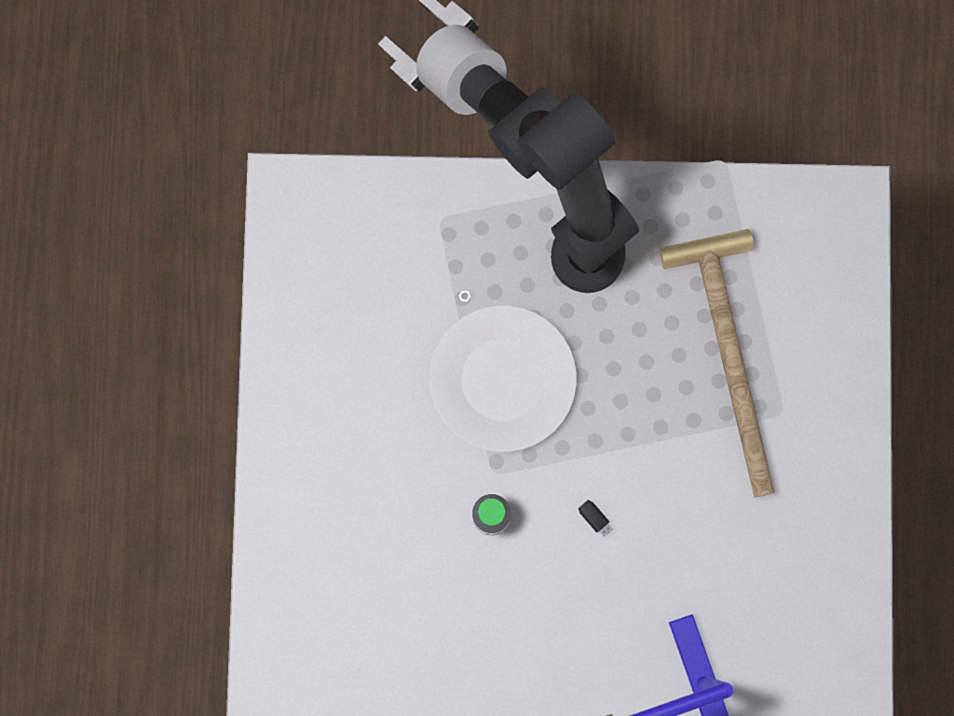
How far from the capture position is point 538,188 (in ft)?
7.800

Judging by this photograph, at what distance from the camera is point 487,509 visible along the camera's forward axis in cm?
221.5

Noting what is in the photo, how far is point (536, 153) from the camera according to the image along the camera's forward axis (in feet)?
6.397

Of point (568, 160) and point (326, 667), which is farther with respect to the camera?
point (326, 667)

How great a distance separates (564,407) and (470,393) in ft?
0.375

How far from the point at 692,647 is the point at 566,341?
392 millimetres

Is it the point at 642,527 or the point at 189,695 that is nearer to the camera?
the point at 642,527

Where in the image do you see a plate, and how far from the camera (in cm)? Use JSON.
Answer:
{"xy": [502, 378], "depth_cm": 234.2}

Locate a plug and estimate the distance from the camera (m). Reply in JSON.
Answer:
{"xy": [594, 517], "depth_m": 2.315}

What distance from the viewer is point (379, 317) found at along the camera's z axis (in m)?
2.358

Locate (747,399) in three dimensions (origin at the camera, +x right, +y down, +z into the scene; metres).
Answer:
(0.321, 0.049, 2.317)

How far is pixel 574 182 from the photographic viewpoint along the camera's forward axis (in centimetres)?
201.4

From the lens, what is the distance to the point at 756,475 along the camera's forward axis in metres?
2.305

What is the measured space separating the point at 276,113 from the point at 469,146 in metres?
0.320

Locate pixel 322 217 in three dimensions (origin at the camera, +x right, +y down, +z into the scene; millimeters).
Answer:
(-187, -170, 2374)

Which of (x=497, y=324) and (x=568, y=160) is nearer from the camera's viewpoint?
(x=568, y=160)

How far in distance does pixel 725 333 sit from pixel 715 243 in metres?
0.109

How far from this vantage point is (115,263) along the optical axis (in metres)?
3.162

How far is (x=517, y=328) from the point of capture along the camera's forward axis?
2.344 m
